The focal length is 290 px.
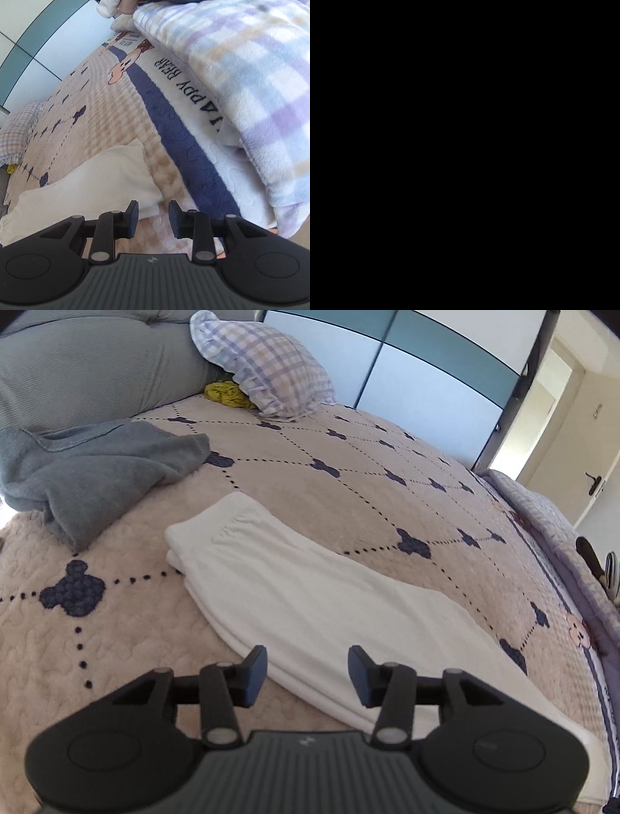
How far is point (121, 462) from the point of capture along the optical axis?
0.251 metres

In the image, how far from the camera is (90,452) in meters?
0.264

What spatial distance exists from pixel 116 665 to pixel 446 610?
310 millimetres

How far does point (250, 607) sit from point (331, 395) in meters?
1.207

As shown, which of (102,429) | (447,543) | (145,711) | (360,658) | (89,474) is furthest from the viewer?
(447,543)

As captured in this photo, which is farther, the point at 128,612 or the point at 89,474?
the point at 89,474

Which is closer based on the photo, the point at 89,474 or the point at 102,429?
the point at 89,474

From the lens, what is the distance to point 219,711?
0.227ft

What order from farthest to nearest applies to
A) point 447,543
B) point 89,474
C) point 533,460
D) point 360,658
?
point 533,460 > point 447,543 > point 89,474 > point 360,658

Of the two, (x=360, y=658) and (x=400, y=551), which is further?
(x=400, y=551)

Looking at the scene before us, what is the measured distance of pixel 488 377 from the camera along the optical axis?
47.46 inches

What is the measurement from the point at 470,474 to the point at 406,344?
92.5 centimetres

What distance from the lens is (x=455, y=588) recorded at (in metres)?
0.358

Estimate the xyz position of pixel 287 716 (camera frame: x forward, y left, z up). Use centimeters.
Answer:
(17.5, 1.3, -8.7)

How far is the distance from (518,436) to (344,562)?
123.44 inches

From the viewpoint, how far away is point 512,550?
61.6 centimetres

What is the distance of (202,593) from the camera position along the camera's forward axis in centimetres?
20.7

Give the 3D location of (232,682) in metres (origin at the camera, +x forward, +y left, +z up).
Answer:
(0.100, 0.027, -0.036)

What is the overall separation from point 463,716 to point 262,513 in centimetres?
25.4

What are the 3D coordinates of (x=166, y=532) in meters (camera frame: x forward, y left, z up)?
(0.204, 0.109, 0.039)

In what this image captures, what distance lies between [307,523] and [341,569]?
9.2cm

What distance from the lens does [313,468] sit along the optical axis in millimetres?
489

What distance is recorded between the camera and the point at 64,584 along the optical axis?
0.584ft
